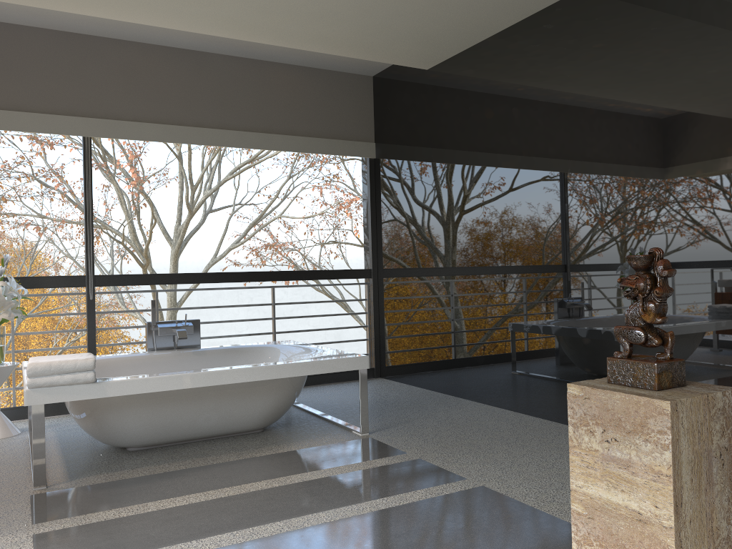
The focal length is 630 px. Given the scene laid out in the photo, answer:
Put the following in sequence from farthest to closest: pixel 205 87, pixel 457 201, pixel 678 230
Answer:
1. pixel 205 87
2. pixel 457 201
3. pixel 678 230

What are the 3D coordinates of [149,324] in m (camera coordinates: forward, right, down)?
(4.74, -1.62, 0.42)

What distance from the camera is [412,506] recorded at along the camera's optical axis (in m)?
2.78

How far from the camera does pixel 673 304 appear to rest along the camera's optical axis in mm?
3469

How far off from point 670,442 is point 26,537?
244 cm

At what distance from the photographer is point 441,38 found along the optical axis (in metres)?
4.76

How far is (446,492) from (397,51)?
11.3ft

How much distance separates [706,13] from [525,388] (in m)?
2.56

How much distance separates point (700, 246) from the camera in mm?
3325

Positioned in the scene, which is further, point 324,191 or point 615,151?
point 324,191

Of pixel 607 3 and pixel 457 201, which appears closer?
pixel 607 3

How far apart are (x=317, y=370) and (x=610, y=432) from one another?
242cm

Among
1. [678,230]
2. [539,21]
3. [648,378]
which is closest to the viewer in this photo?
[648,378]

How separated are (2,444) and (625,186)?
4187mm

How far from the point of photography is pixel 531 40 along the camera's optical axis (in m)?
4.38

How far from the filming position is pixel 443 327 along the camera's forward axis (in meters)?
5.35

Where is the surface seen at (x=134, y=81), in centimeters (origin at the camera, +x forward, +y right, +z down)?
(521, -191, -154)

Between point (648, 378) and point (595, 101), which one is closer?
point (648, 378)

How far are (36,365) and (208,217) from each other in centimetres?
427

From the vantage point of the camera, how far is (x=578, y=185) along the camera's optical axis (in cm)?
404

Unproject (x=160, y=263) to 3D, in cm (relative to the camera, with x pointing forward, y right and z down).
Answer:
(686, -222, -5)

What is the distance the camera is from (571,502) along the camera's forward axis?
5.90ft

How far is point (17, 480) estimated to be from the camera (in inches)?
131
